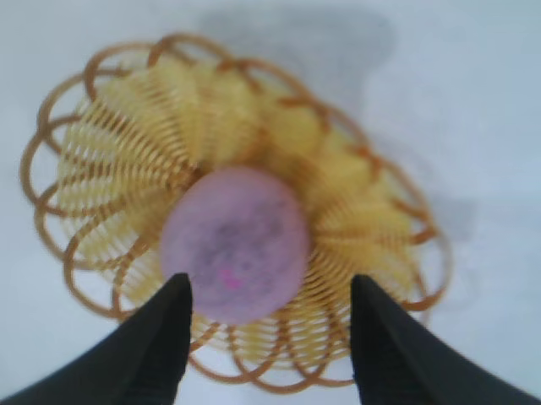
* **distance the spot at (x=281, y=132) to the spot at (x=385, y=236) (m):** 0.06
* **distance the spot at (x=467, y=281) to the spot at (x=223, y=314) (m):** 0.11
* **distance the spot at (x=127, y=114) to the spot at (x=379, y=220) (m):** 0.12
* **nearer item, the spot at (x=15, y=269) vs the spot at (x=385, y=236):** spot at (x=385, y=236)
